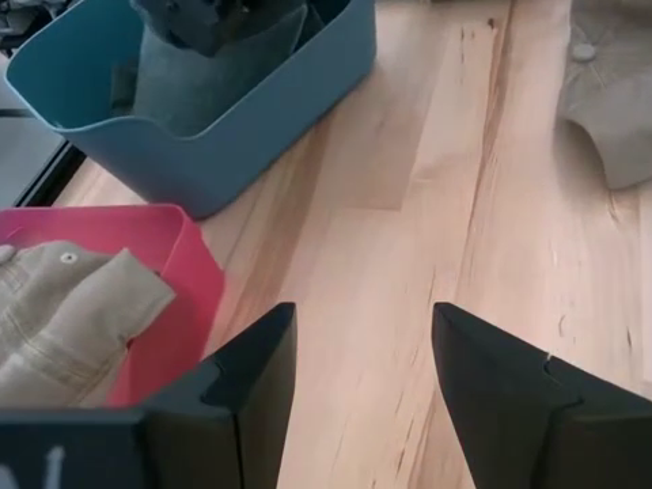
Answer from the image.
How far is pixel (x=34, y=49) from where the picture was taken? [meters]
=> Approximately 0.358 meters
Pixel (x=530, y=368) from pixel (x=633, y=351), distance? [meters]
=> Approximately 0.199 meters
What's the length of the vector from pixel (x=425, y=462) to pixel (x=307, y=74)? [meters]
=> Approximately 0.278 meters
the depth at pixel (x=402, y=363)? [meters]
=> Approximately 0.248 meters
